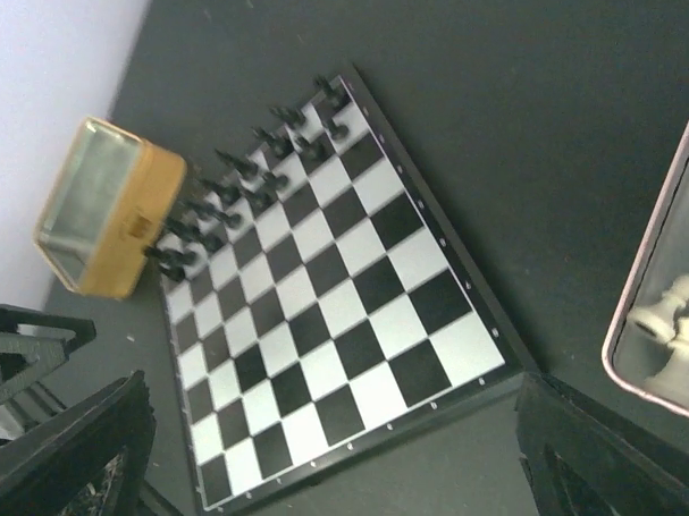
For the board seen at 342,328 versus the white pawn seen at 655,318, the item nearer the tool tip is the white pawn.
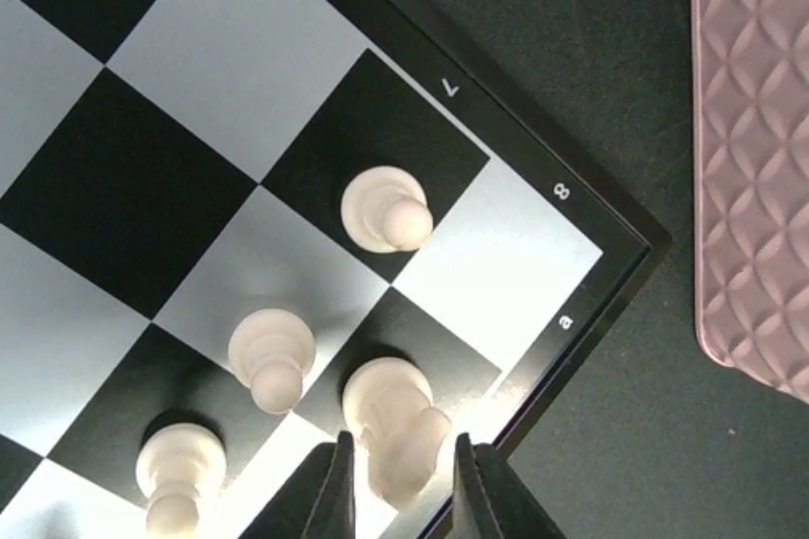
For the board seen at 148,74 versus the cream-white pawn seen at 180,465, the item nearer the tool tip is the cream-white pawn.
